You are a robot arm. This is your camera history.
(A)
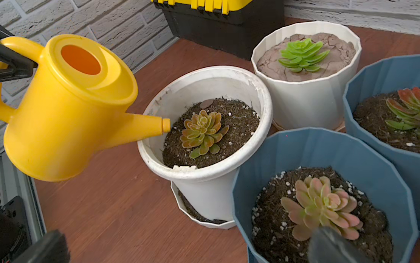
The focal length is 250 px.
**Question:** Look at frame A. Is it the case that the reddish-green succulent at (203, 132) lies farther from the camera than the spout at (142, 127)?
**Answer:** Yes

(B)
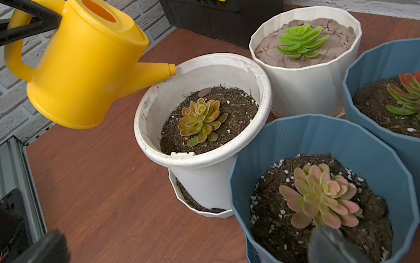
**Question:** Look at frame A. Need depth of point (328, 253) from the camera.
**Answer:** About 89 millimetres from the camera.

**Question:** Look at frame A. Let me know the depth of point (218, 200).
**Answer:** 321 millimetres.

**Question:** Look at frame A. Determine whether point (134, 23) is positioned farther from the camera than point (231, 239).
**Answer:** Yes

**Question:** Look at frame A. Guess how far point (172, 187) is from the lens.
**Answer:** Roughly 424 millimetres from the viewpoint.

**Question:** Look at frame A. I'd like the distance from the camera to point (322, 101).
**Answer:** It's 344 millimetres away.

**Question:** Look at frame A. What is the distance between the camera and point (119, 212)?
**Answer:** It's roughly 438 millimetres from the lens.

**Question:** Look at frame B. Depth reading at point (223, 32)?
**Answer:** Close to 614 millimetres.

